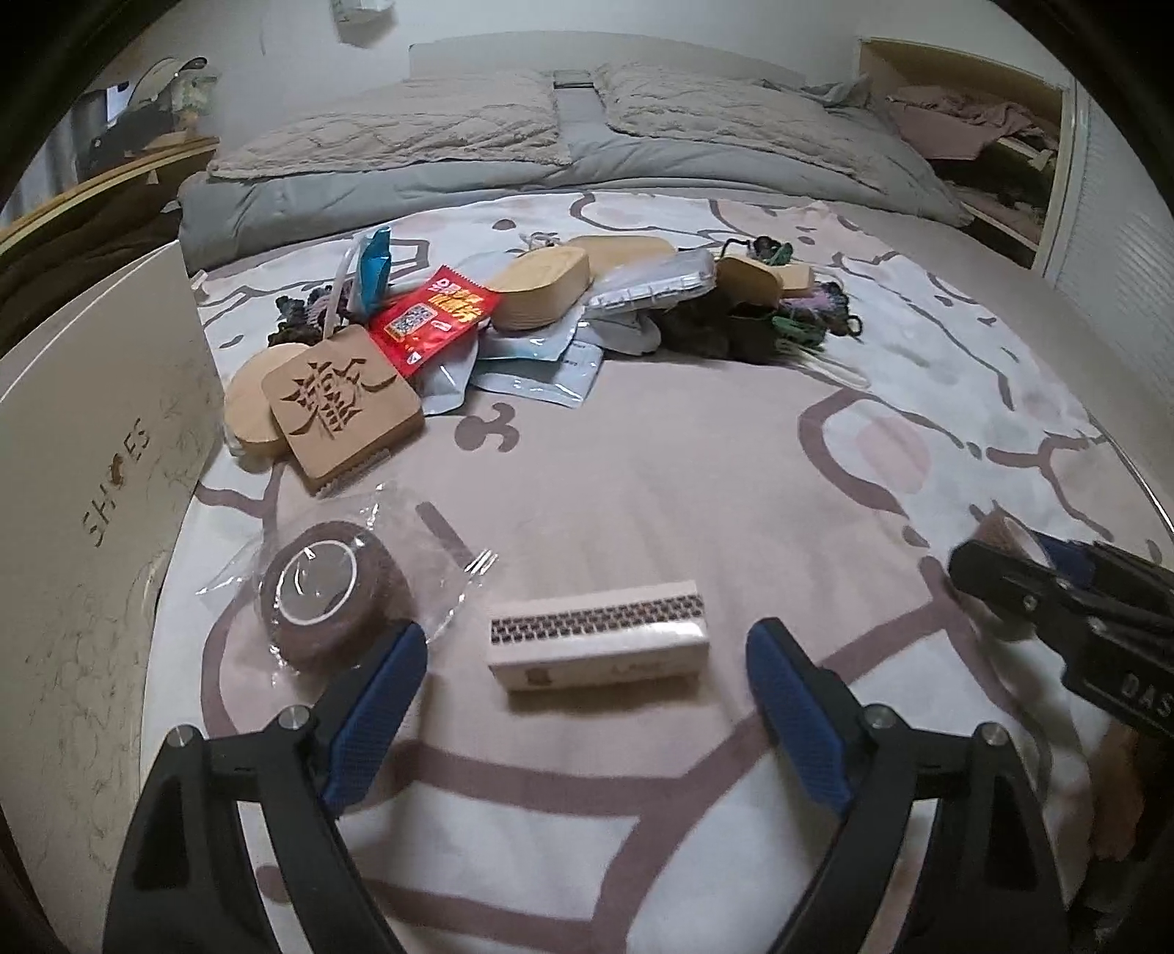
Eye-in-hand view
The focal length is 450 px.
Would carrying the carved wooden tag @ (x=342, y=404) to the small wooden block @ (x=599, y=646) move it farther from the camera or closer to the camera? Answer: Closer
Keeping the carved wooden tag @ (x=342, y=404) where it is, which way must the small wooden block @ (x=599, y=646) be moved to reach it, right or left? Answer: Left
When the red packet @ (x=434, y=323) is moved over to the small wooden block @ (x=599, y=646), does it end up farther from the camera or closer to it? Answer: Closer
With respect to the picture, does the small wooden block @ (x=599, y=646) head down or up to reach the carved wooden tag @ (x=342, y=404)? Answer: Up
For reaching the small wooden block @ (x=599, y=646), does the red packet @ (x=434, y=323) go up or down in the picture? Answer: Down
